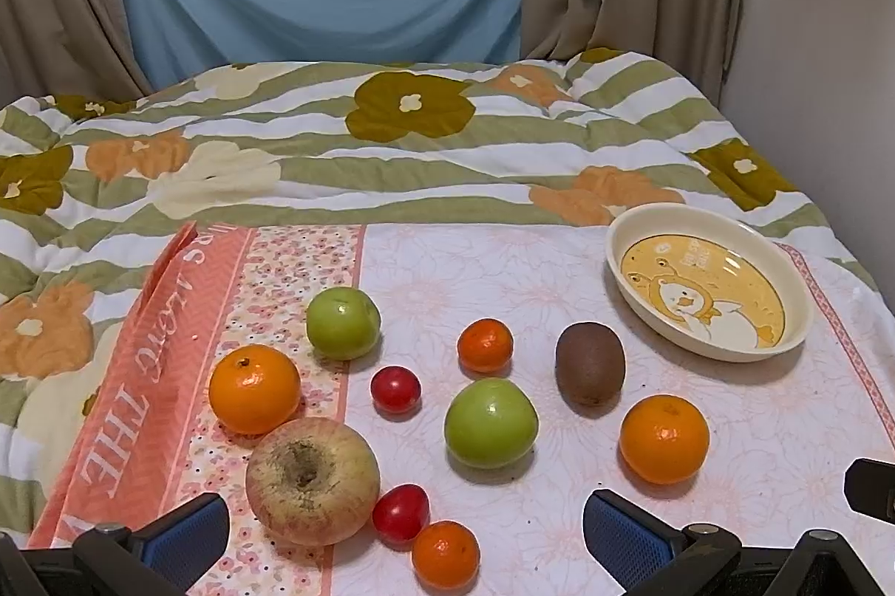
> Give a pixel on a small orange, and its distance along the optical axis in inches.
445,555, 10.9 in
> distance camera the large apple
(Unit: inches)
11.1 in
> Give me the range from the camera to the cherry tomato at 400,512. (Unit: inches)
11.8 in
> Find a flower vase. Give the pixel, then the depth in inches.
No flower vase in view
